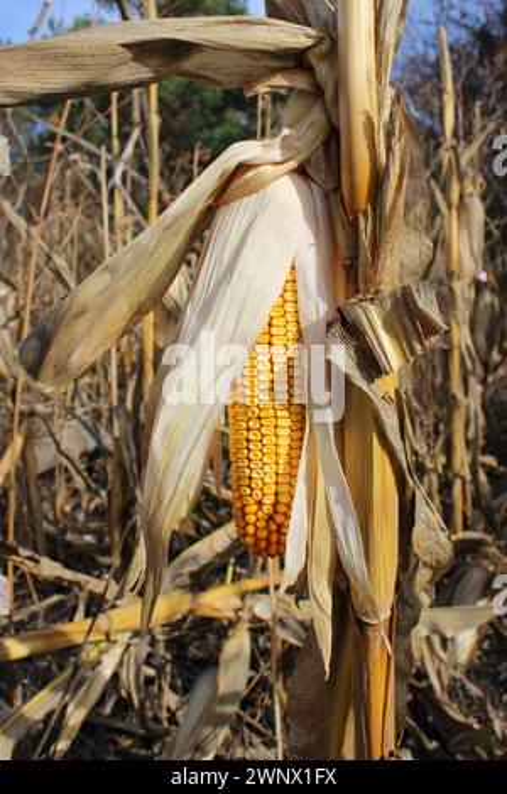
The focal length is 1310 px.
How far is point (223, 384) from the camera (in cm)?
78.4
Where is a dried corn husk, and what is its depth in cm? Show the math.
Location: (156, 257)
Edge pixels: (31, 372), (321, 102)
Apparent size = √((321 − 31)² + (372 − 102)²) = 396 px
Real size ≈ 24.3 cm
Depth = focal length × real size ÷ apparent size = 1310 × 24.3 ÷ 396 = 80.4 cm
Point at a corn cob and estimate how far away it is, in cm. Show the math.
Location: (269, 429)
Edge pixels: (259, 551), (293, 267)
Apparent size = √((293 − 259)² + (551 − 267)²) = 286 px
Real size ≈ 17.3 cm
Depth = focal length × real size ÷ apparent size = 1310 × 17.3 ÷ 286 = 79.2 cm
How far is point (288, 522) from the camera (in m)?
0.797
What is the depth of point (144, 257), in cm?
79.9
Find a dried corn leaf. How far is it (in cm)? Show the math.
Location: (323, 416)
Edge pixels: (310, 183), (327, 666)
Apparent size = √((327 − 310)² + (666 − 183)²) = 483 px
Real size ≈ 29.4 cm
Depth = focal length × real size ÷ apparent size = 1310 × 29.4 ÷ 483 = 79.7 cm
